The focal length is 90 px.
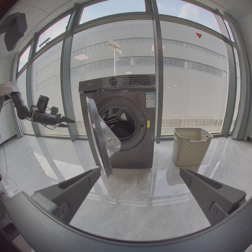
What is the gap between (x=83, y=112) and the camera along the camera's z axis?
2.204 feet

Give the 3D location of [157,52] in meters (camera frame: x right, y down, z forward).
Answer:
(0.365, -0.943, 0.836)

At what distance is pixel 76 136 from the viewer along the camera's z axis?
1.520 metres

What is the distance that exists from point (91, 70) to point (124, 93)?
1017 millimetres

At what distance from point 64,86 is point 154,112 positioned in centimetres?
145.6

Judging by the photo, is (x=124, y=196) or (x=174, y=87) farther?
(x=174, y=87)

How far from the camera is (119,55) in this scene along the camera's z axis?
40.06 inches

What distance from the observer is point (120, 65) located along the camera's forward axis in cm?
106.8

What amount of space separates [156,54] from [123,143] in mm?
1177

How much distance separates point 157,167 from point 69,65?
2.000 metres

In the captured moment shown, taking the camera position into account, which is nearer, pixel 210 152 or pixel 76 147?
pixel 210 152

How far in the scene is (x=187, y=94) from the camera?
1006 millimetres

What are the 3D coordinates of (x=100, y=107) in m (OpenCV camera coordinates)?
(-0.194, -0.141, 0.639)

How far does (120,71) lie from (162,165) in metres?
1.318

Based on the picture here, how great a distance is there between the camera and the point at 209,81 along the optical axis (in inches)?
33.60

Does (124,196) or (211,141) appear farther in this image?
(211,141)

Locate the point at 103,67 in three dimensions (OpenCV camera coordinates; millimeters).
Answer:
(-359, -865, 1112)

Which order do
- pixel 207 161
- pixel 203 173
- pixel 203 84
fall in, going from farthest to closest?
pixel 203 84, pixel 207 161, pixel 203 173

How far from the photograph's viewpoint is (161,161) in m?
0.845

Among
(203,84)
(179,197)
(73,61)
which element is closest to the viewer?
(179,197)

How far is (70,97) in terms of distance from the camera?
52.28 inches

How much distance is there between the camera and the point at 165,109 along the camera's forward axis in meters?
1.139

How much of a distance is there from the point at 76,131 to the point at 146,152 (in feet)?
4.558
